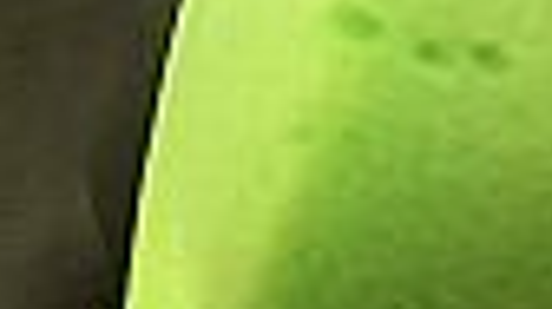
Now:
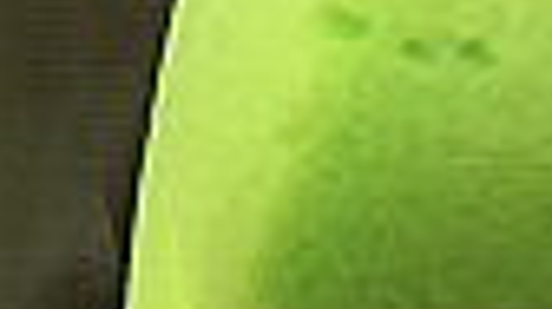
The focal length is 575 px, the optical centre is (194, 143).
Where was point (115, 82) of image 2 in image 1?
[94, 69]
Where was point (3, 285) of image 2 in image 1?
out of view
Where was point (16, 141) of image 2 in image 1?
[4, 129]
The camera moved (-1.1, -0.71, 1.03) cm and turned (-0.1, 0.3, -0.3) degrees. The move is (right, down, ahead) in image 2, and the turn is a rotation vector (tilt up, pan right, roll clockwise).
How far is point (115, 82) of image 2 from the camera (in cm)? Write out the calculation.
In image 1: (94, 69)
Lens distortion: small
Without the rotation = (94, 69) rotated by (0.1, -0.3, 0.3) degrees = (91, 67)
Shift in x = 91 − 115 = -24 px
Pixels from centre = 91 − 194 = -103 px
Depth = (focal length × move right − pixels from centre × move ahead) / shift = (575 × (-1.1) − (-103) × 1.03) / (-24) = (-632.5 − (-106.09)) / (-24) = -526.41 / (-24) = 21.9 cm
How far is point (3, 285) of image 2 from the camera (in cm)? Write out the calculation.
In image 1: out of view, so can't triangulate
Depth ≈ 28.2 cm
